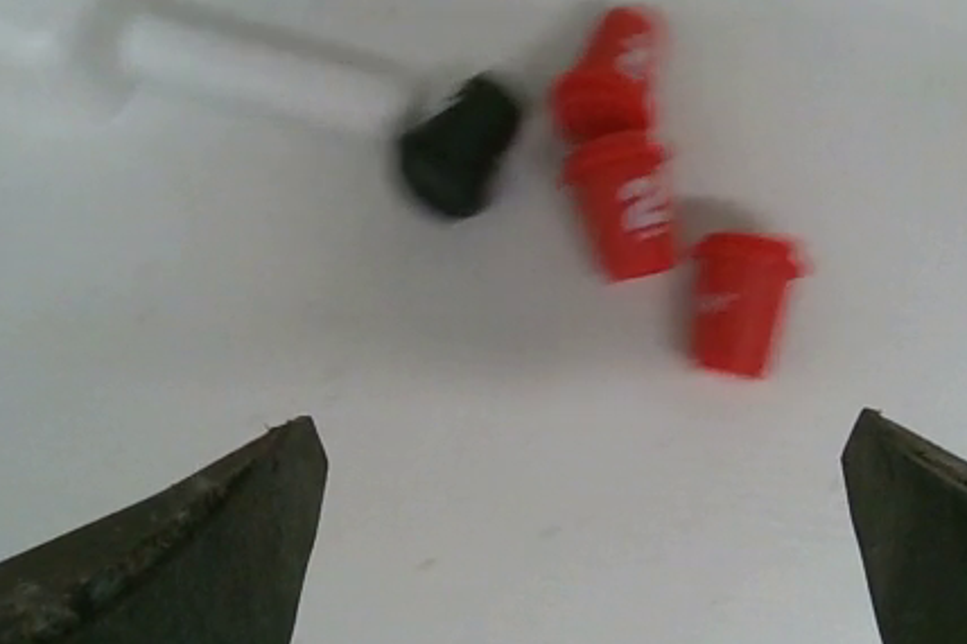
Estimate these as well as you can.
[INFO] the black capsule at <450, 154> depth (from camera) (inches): 10.7
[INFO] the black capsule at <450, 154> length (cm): 4.5
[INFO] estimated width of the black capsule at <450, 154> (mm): 28
